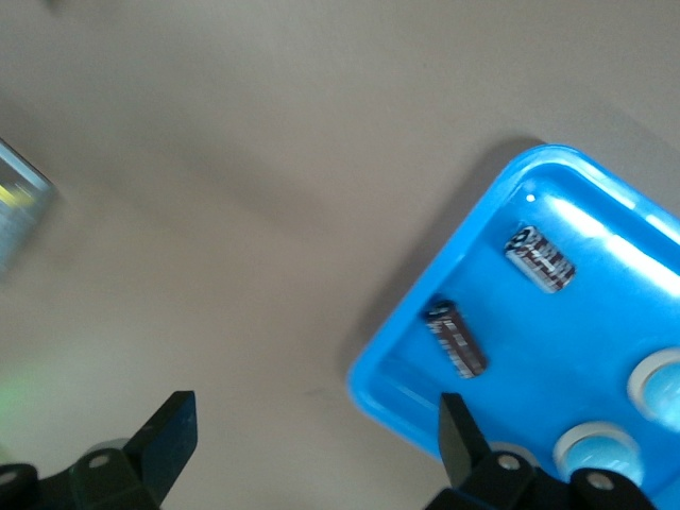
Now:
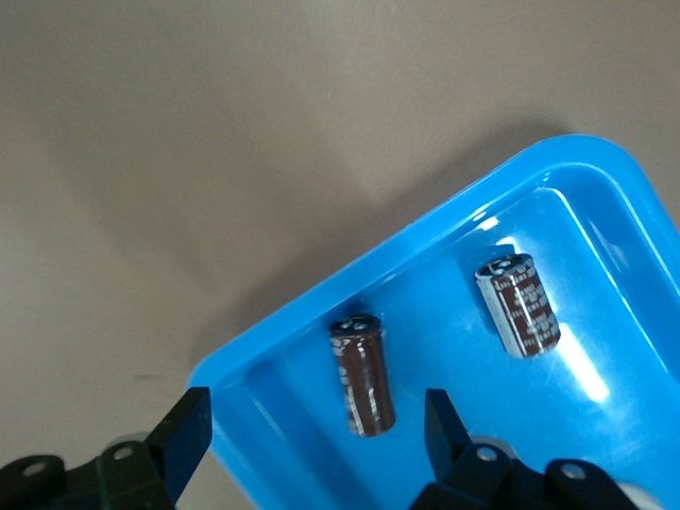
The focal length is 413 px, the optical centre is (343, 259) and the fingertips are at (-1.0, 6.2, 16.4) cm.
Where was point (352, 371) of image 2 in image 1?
[448, 339]
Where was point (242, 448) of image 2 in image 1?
[398, 414]
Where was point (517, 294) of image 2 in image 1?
[535, 254]
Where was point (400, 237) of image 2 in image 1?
[448, 248]
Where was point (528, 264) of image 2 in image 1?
[534, 233]
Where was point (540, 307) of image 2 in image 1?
[553, 257]
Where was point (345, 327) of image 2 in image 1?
[434, 314]
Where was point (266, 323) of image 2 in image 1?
[385, 330]
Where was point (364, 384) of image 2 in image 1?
[458, 345]
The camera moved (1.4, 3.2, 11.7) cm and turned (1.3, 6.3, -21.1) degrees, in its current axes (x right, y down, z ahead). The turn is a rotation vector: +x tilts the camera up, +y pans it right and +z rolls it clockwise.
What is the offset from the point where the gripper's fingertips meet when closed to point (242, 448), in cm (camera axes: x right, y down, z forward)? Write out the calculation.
Match in image 1: (398, 414)
Lens distortion: small
With the camera's turn undone = (398, 414) rotated by (-1.3, -6.3, 21.1) degrees = (292, 426)
Shift in x = 292 - 242 = 50 px
Pixels from centre = 292 - 343 = -51 px
Depth = (focal length * move right - pixels from centre * move ahead) / shift = (413 * 1.4 - (-51) * 11.7) / 50 = (578.2 - (-596.7)) / 50 = 1174.9 / 50 = 23.5 cm
Right of the camera = (x - centre x) * depth / focal length = (242 - 343) * 23.5 / 413 = -5.7 cm
Down from the camera = (y - centre y) * depth / focal length = (448 - 259) * 23.5 / 413 = 10.8 cm
From the fingertips = (right, down, depth) - fingertips = (-5.7, 10.8, 23.5) - (-1.0, 6.2, 16.4) = (-4.7, 4.6, 7.1) cm
Would closing now pinch that exact spot? no
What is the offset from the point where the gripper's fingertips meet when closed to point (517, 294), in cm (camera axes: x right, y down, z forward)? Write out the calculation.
Match in image 1: (535, 254)
Lens distortion: small
With the camera's turn undone = (535, 254) rotated by (-1.3, -6.3, 21.1) degrees = (471, 322)
Shift in x = 471 - 517 = -46 px
Pixels from centre = 471 - 343 = 128 px
Depth = (focal length * move right - pixels from centre * move ahead) / shift = (413 * 1.4 - 128 * 11.7) / (-46) = (578.2 - 1497.6) / (-46) = -919.4 / (-46) = 20.0 cm
Right of the camera = (x - centre x) * depth / focal length = (517 - 343) * 20.0 / 413 = 8.4 cm
Down from the camera = (y - centre y) * depth / focal length = (294 - 259) * 20.0 / 413 = 1.7 cm
From the fingertips = (right, down, depth) - fingertips = (8.4, 1.7, 20.0) - (-1.0, 6.2, 16.4) = (9.4, -4.5, 3.6) cm
Would closing now pinch that exact spot? no
